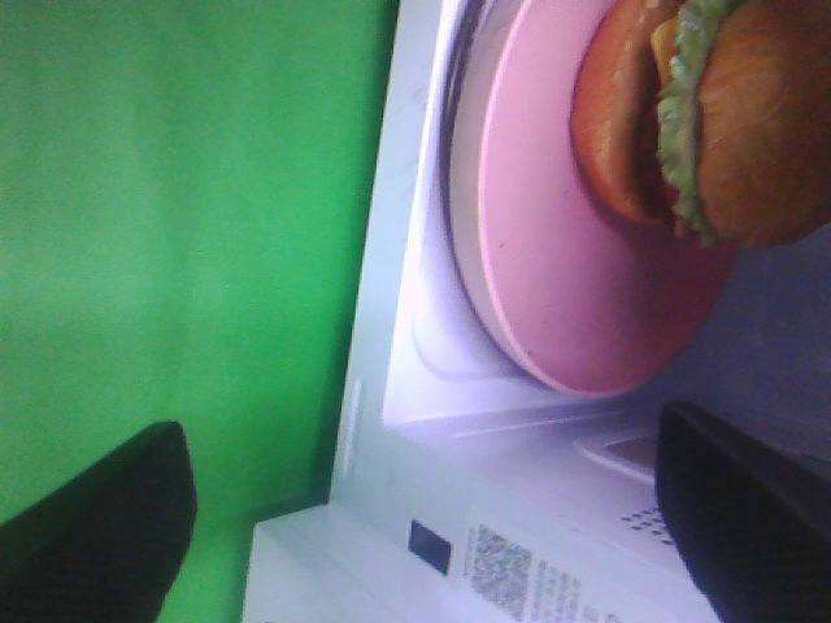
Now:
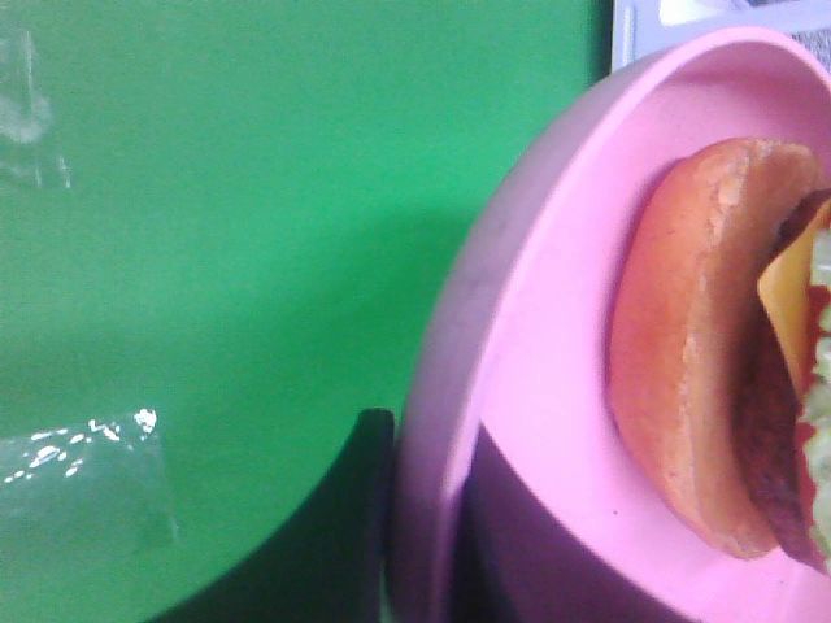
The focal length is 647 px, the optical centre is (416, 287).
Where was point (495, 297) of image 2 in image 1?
moved
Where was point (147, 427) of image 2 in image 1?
out of view
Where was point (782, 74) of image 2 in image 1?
out of view
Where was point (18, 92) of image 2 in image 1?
out of view
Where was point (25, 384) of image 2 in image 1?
out of view
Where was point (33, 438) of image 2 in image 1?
out of view
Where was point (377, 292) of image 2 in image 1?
out of view
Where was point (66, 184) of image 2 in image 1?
out of view
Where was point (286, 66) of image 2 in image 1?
out of view
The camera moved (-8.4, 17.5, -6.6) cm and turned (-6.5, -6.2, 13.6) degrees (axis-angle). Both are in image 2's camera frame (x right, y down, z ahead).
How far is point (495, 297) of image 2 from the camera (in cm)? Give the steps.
Same point in image 1: it moved, so can't triangulate
Depth ≈ 9.2 cm
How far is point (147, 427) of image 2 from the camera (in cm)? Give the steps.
Same point in image 1: out of view, so can't triangulate
Depth ≈ 24.7 cm
